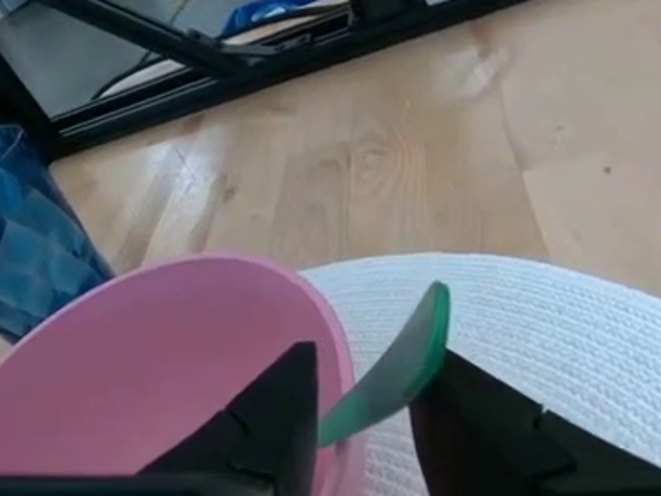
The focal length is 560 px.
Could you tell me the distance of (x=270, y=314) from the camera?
0.632 ft

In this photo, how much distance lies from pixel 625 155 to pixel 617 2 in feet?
0.568

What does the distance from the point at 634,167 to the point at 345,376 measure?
19.8 cm

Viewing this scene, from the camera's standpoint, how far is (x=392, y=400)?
10.3cm

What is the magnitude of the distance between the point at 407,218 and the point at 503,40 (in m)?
0.190

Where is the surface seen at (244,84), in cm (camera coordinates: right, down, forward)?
(-7.6, -14.3, 49.2)

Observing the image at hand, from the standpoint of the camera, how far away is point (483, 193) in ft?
0.957

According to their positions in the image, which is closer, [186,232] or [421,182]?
[421,182]

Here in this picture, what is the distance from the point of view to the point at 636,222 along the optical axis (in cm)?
24.3

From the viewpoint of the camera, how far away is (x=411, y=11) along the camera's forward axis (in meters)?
0.449

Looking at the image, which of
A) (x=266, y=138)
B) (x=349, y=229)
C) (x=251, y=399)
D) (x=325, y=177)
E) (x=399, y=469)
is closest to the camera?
(x=251, y=399)

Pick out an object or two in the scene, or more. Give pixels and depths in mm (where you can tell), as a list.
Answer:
- green spoon handle (394, 371)
- pink bowl (124, 387): 216 mm

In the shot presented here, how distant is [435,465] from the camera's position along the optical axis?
89 millimetres

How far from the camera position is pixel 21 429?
193 mm

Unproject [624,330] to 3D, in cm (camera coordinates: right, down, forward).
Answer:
(10.5, 3.0, 20.3)

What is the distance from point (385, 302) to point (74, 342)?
0.432 feet

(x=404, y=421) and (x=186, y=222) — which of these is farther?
(x=186, y=222)

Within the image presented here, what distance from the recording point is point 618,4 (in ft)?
1.263
